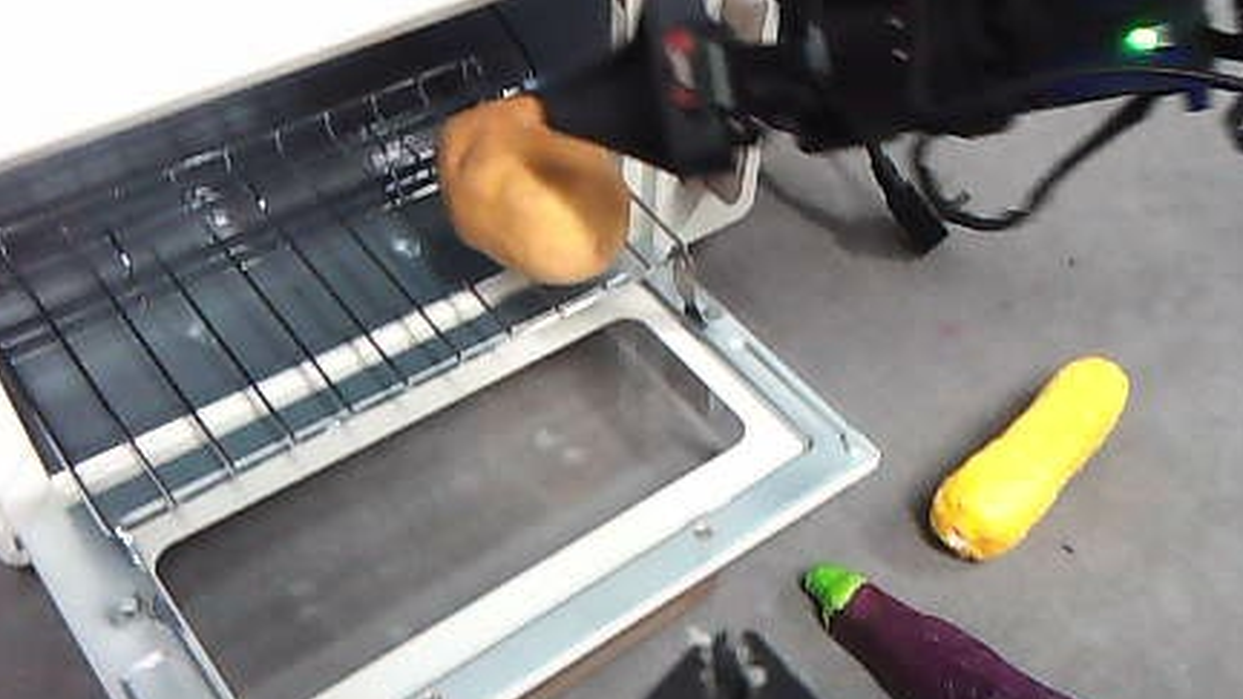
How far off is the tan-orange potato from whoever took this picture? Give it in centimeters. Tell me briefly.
Looks like 48.4 centimetres.
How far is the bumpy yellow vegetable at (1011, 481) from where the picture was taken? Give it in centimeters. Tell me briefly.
54.2 centimetres, roughly.
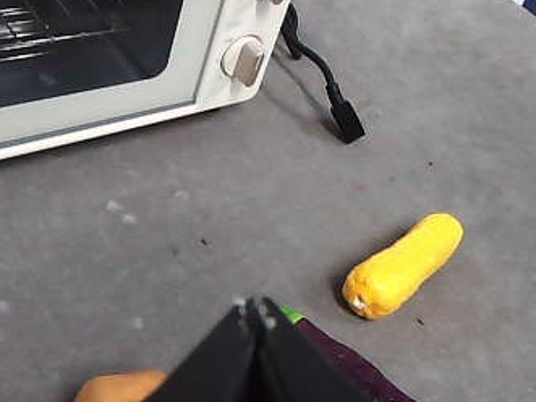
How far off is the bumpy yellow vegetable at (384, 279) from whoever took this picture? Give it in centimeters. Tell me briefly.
Looks like 49.5 centimetres.
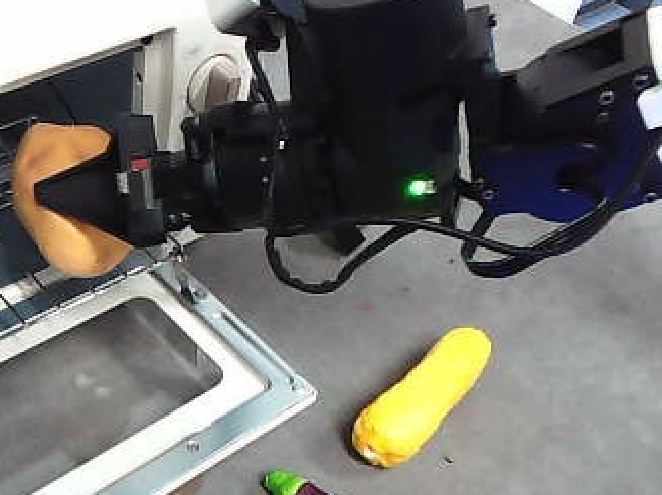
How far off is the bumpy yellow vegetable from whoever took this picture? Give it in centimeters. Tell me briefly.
Looks like 53.5 centimetres.
